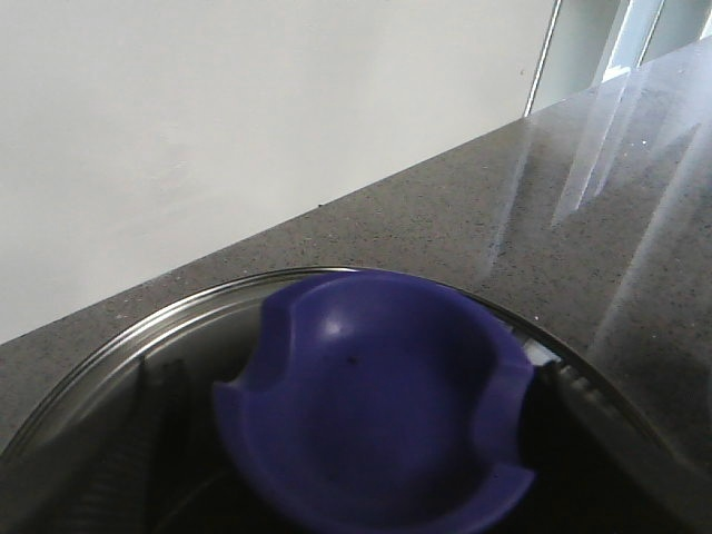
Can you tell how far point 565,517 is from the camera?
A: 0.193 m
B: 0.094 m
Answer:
B: 0.094 m
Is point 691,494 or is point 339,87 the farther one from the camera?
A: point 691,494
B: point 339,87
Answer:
B: point 339,87
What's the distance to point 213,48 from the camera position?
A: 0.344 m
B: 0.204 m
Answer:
A: 0.344 m
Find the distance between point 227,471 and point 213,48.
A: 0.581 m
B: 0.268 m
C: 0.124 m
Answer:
B: 0.268 m
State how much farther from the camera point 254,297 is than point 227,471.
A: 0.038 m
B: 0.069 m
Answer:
A: 0.038 m
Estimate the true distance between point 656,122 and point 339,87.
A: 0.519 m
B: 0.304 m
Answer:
A: 0.519 m
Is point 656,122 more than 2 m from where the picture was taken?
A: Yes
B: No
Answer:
B: No
